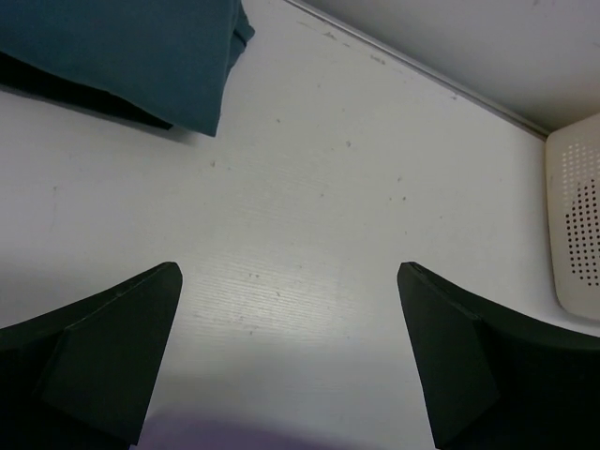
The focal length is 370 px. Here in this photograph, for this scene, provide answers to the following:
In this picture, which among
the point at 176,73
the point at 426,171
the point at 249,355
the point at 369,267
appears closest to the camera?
the point at 176,73

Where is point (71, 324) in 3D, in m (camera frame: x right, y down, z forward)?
(-0.054, 0.022, 0.085)

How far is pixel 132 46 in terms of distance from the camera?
0.30 metres

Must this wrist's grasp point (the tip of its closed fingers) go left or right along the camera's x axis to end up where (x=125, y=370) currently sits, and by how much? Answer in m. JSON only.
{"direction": "left", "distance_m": 0.045}

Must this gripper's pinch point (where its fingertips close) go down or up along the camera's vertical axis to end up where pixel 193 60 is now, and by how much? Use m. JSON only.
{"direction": "up", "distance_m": 0.168}

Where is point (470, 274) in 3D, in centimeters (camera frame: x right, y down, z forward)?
(24.1, 6.3, 52.4)

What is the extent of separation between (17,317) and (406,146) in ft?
1.55

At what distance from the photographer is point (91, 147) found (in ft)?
1.09

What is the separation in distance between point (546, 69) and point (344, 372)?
0.58 m

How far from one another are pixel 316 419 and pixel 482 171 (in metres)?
0.44

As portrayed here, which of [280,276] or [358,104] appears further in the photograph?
[358,104]

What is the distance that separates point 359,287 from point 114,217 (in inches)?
10.75

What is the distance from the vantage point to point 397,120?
51.2cm

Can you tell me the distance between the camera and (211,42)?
1.113 feet

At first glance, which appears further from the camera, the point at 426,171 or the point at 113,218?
the point at 426,171

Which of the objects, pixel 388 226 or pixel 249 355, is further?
pixel 388 226

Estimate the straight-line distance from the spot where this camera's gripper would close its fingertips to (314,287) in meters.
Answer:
0.27

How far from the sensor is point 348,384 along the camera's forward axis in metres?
0.41

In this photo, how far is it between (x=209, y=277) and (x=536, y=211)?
0.56 metres

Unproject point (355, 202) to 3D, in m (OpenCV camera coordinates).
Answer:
(0.066, -0.034, 0.456)

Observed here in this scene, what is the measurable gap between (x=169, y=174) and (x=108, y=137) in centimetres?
6.4

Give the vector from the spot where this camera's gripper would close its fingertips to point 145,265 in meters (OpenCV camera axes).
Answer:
(-0.139, 0.017, 0.188)

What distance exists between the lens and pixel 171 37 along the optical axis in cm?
31.9

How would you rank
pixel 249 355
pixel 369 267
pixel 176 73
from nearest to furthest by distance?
pixel 176 73, pixel 249 355, pixel 369 267

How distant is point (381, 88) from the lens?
1.675 feet

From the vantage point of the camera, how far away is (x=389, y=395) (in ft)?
1.41

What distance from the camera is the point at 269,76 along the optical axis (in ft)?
1.42
